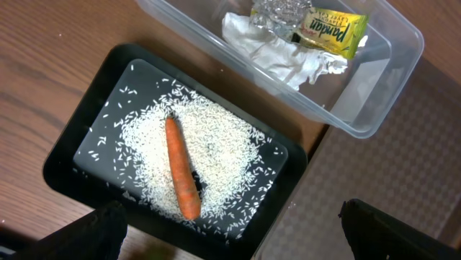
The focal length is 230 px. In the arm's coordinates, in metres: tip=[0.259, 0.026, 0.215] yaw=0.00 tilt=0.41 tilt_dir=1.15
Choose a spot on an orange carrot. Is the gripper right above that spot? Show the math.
Orange carrot: at (188, 197)
Going straight down, the gripper lands at: (201, 142)
Offset right in the image ≈ -0.017 m
Offset up in the image ≈ -0.066 m
Image right, in the arm's axes = (cos(yaw), sin(yaw)) = (cos(0.00), sin(0.00)) = (1.000, 0.000)
Image up, in the arm's axes = (-sin(yaw), cos(yaw)) = (0.000, 1.000)
Move = offset right × image right + offset up × image up = -0.017 × (1.000, 0.000) + (-0.066) × (0.000, 1.000) = (-0.017, -0.066) m
New position = tip + move = (0.259, 0.026) + (-0.017, -0.066) = (0.242, -0.040) m
Distance to move = √((-0.017)² + (-0.066)²) = 0.068 m
Lined up (within 0.02 m)? 0.068 ≥ 0.02, so no
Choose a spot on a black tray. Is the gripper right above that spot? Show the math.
Black tray: at (81, 178)
Going straight down, the gripper lands at: (201, 142)
Offset right in the image ≈ -0.152 m
Offset up in the image ≈ -0.045 m
Image right, in the arm's axes = (cos(yaw), sin(yaw)) = (cos(0.00), sin(0.00)) = (1.000, 0.000)
Image up, in the arm's axes = (-sin(yaw), cos(yaw)) = (0.000, 1.000)
Move = offset right × image right + offset up × image up = -0.152 × (1.000, 0.000) + (-0.045) × (0.000, 1.000) = (-0.152, -0.045) m
New position = tip + move = (0.259, 0.026) + (-0.152, -0.045) = (0.107, -0.019) m
Distance to move = √((-0.152)² + (-0.045)²) = 0.159 m
Lined up (within 0.02 m)? 0.159 ≥ 0.02, so no
